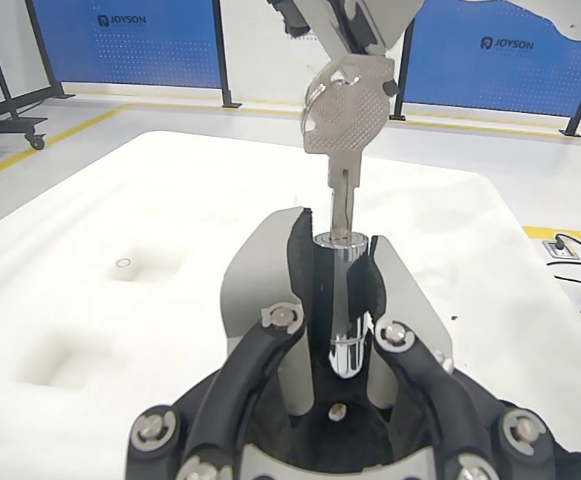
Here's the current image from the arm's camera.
Prompt: Relative to the camera, is the surface at column 461, row 99 farther off than the surface at column 235, row 197? (Y/N)
Response: Y

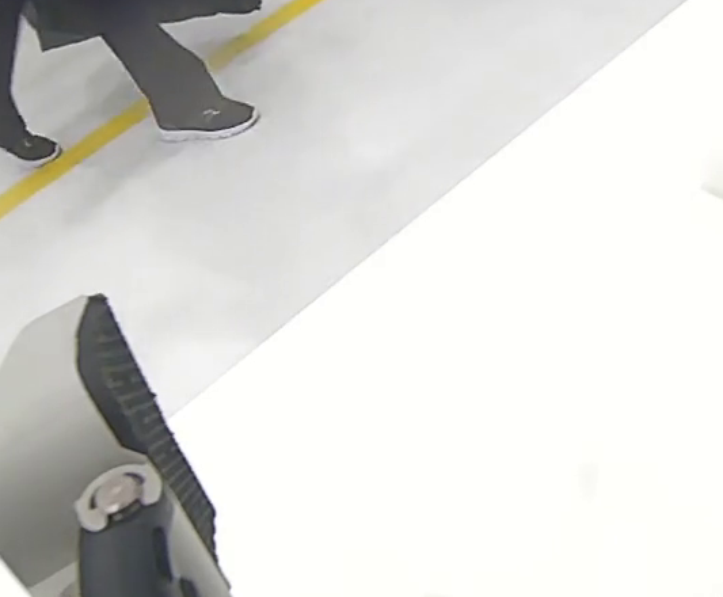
Prompt: Relative to the camera, is the surface at column 697, row 535 farther off than the surface at column 630, row 148? (Y/N)
Response: N

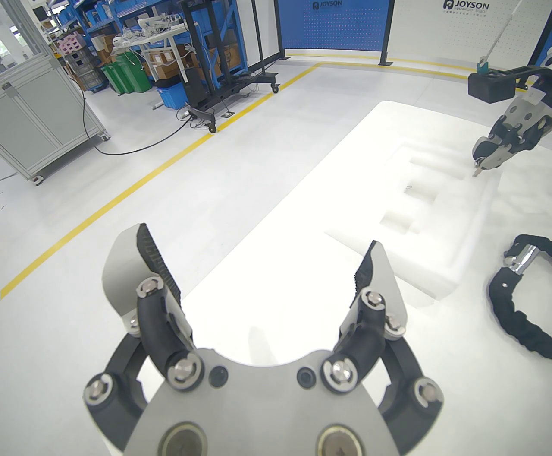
Prompt: Relative to the camera, is the surface at column 242, row 23 farther off than the surface at column 466, row 174? (Y/N)
Response: Y

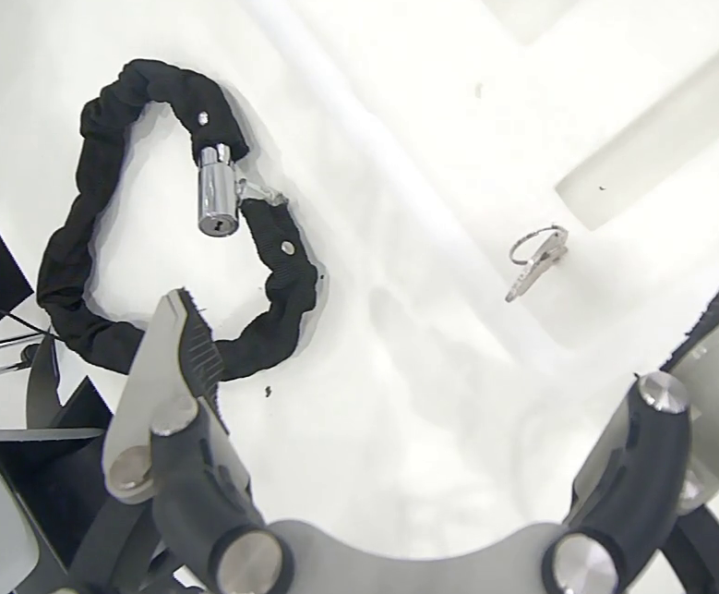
Prompt: Relative to the camera, is the surface at column 321, row 376 farther off than the surface at column 155, row 490? (Y/N)
Response: Y

